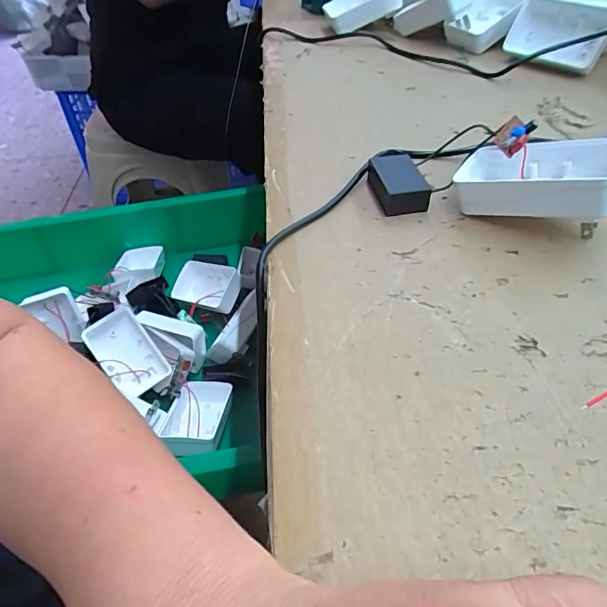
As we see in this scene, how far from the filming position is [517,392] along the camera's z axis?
21.2 centimetres

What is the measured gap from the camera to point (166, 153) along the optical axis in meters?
0.989

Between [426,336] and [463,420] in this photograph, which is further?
[426,336]

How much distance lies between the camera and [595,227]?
11.37 inches

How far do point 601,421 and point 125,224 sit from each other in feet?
2.037

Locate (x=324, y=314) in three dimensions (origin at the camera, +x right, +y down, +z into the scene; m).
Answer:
(0.011, 0.006, 0.247)

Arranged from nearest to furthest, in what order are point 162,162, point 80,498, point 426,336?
point 80,498 → point 426,336 → point 162,162

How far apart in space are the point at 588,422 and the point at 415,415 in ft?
0.237

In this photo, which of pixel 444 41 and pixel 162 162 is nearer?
pixel 444 41

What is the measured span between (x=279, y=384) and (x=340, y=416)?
0.033 m

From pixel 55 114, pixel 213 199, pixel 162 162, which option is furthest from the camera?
pixel 55 114

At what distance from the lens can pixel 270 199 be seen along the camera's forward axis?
1.069 ft

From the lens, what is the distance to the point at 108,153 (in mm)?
1069

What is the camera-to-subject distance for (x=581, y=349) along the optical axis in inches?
8.94

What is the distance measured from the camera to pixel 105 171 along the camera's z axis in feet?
3.880

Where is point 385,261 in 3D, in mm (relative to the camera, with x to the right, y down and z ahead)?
(49, -25, 277)

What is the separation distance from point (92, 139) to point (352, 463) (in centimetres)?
110.4

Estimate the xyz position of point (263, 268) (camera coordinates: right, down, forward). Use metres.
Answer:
(-0.024, -0.021, 0.279)

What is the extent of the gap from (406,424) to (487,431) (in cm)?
3.4

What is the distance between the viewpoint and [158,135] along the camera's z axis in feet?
3.131

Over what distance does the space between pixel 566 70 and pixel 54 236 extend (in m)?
0.651

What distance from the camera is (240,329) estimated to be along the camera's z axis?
0.534 m

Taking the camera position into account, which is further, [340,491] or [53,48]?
[53,48]
